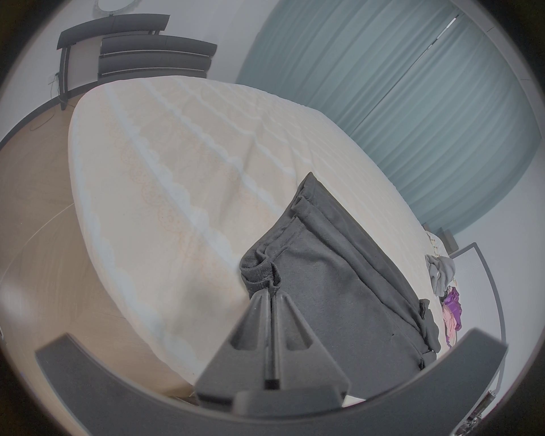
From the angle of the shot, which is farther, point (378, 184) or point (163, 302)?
point (378, 184)

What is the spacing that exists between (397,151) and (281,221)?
1.678 meters

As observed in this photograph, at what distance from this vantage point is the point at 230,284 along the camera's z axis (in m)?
0.102

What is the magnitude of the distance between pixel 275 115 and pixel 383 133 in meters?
1.415

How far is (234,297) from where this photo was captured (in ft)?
0.322

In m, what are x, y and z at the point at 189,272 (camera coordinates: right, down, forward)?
(-0.058, 0.039, 0.092)

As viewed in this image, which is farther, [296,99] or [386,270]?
[296,99]

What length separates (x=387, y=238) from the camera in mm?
301

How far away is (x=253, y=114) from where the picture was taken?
28.9cm

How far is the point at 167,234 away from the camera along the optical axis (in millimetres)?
96

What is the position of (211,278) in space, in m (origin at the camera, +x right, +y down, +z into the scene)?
(-0.044, 0.044, 0.097)

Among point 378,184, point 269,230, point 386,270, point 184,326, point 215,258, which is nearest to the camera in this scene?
point 184,326

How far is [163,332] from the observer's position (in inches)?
2.60

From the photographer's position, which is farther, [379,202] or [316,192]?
[379,202]

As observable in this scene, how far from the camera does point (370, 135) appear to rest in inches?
46.51

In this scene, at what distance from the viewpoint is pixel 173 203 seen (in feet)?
0.357

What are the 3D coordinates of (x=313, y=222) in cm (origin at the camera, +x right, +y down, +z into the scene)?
(5.2, 0.6, 18.0)

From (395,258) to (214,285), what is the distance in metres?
0.382

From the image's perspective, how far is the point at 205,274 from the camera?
97 millimetres

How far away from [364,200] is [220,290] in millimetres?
382

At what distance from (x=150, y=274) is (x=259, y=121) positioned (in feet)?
1.037

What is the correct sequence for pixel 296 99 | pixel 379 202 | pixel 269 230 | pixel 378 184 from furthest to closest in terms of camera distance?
1. pixel 296 99
2. pixel 378 184
3. pixel 379 202
4. pixel 269 230

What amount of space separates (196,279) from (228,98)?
38.8 centimetres
